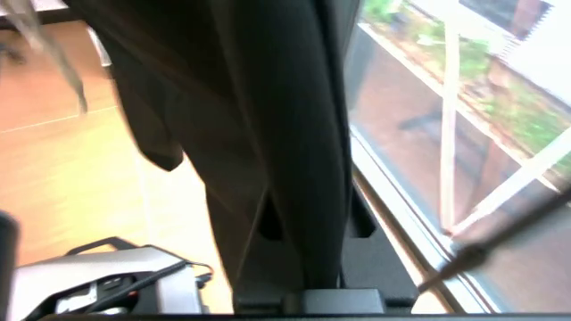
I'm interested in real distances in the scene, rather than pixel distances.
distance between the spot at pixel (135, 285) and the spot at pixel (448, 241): 113 centimetres
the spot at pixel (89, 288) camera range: 79 centimetres
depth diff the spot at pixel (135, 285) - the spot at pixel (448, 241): -33 centimetres
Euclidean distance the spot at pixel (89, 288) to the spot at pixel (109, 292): 5 centimetres
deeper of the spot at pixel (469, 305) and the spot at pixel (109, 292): The spot at pixel (469, 305)
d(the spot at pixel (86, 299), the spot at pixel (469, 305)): 124 centimetres
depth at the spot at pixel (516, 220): 95 centimetres
